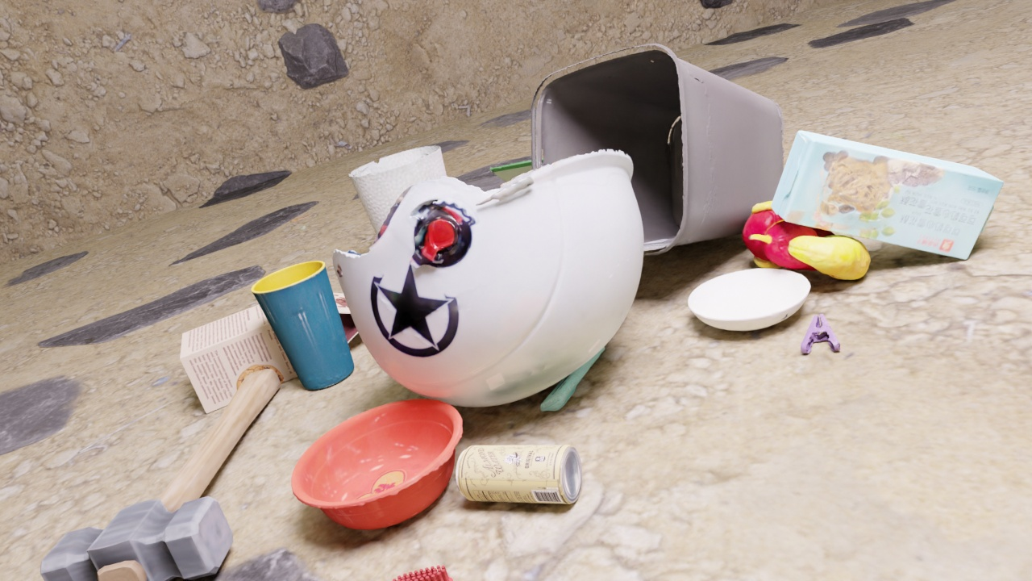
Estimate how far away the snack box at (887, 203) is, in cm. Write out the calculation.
Edges: (782, 173), (988, 217)
Physical size ~ 18.8 cm
Apparent size = sqrt((988 - 782)**2 + (217 - 173)**2) = 211 px
Focal length ~ 740 px
Depth = focal length * physical size / apparent size = 740 * 18.8 / 211 = 65.9 cm
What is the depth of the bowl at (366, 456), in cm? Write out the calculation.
Edges: (294, 495), (461, 419)
Physical size ~ 13.6 cm
Apparent size = sqrt((461 - 294)**2 + (495 - 419)**2) = 183 px
Depth = focal length * physical size / apparent size = 740 * 13.6 / 183 = 55.0 cm
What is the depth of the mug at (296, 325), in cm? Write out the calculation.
Edges: (284, 267), (325, 388)
Physical size ~ 13.5 cm
Apparent size = sqrt((325 - 284)**2 + (388 - 267)**2) = 128 px
Depth = focal length * physical size / apparent size = 740 * 13.5 / 128 = 78.0 cm
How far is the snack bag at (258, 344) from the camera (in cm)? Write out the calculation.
Edges: (187, 376), (349, 311)
Physical size ~ 20.3 cm
Apparent size = sqrt((349 - 187)**2 + (376 - 311)**2) = 175 px
Depth = focal length * physical size / apparent size = 740 * 20.3 / 175 = 85.8 cm
